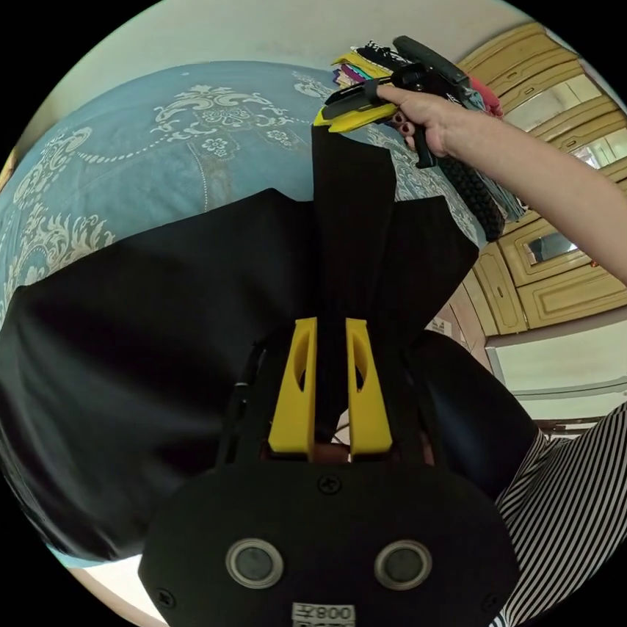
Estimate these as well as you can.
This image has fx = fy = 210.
Question: Would you say the point at x=443, y=352 sits under 79 centimeters away from the camera?
Answer: yes

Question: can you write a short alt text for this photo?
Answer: a black garment being handled with yellow-tipped grippers on a bed.

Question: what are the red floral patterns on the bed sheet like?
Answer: the patterns on the sheet are actually white or pale, with swirling floral shapes on blue.

Question: camera to the black pants @ x=158, y=352 distance pls
[cm] Leave out the unit.
Answer: 23

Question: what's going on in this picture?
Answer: someone is using handheld grippers with yellow tips on a piece of black clothing spread over a blue patterned bed, with a stack of folded clothes and wooden cabinets behind.

